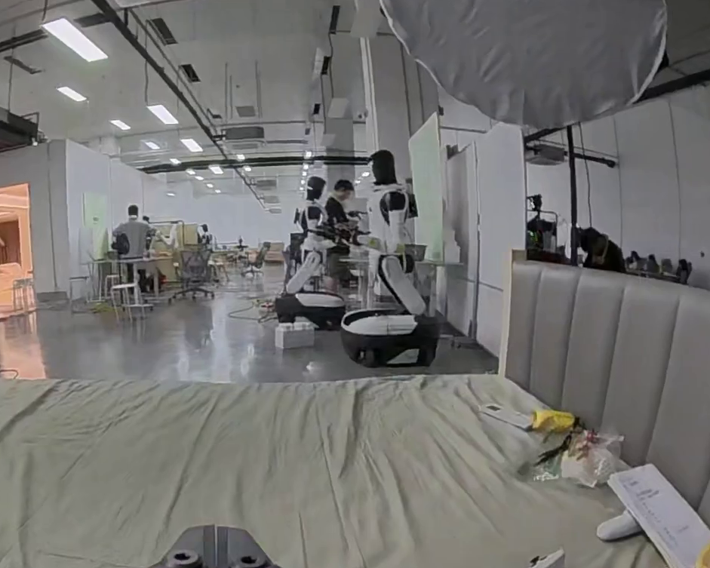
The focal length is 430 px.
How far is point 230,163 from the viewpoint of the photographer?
22.981 ft

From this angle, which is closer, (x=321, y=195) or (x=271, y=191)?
(x=321, y=195)

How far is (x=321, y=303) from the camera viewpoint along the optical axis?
415.3 centimetres

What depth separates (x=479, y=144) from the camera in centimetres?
351.2

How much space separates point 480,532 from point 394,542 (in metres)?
0.132

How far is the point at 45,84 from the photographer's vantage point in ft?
19.279

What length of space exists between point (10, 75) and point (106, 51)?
2.863 m

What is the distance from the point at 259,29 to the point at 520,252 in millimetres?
7302

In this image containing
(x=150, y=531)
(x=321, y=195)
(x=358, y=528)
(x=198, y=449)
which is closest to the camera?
(x=150, y=531)

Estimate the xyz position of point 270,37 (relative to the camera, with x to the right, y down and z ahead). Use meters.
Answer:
(-1.207, -4.538, 7.023)

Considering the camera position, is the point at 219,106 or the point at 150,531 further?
the point at 219,106

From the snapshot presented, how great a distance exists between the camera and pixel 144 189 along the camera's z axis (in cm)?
688.1

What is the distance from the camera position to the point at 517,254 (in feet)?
4.206

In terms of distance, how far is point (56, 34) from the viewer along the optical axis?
3385 millimetres

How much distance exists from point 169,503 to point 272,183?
7.015m

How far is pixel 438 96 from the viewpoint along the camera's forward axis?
6386 mm

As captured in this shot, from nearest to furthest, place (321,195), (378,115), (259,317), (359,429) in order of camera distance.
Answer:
1. (359,429)
2. (321,195)
3. (259,317)
4. (378,115)

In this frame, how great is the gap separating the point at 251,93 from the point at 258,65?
0.567 metres

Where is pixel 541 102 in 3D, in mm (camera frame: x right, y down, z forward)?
(601, -555, 1210)

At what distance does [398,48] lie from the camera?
594.6cm

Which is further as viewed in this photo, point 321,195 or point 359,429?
point 321,195

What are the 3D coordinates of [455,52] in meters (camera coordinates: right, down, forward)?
(0.349, -0.705, 1.218)

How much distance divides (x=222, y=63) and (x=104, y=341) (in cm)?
582.4
